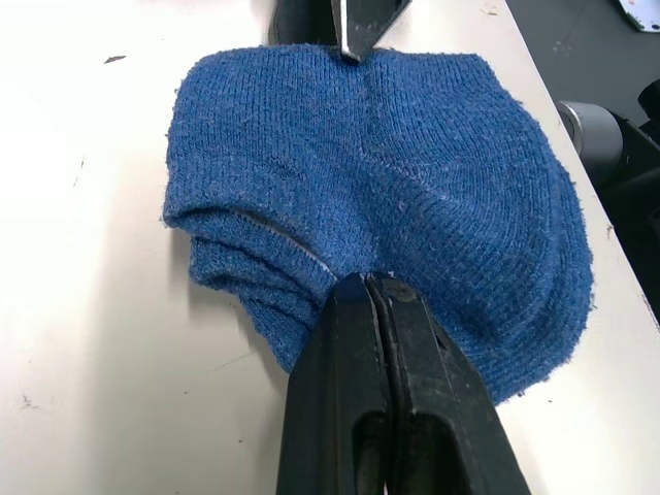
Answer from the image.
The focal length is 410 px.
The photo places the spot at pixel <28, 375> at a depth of ninety-eight millimetres.
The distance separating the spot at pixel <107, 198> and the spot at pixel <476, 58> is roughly one hundred nine millimetres.
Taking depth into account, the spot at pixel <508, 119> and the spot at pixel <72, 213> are one hundred eighteen millimetres apart.
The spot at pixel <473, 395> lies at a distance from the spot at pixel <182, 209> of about sixty-five millimetres.
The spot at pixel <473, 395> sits sixty-one millimetres from the camera.
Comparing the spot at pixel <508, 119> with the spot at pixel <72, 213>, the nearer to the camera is the spot at pixel <508, 119>.
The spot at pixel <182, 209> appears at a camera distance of eighty-six millimetres.
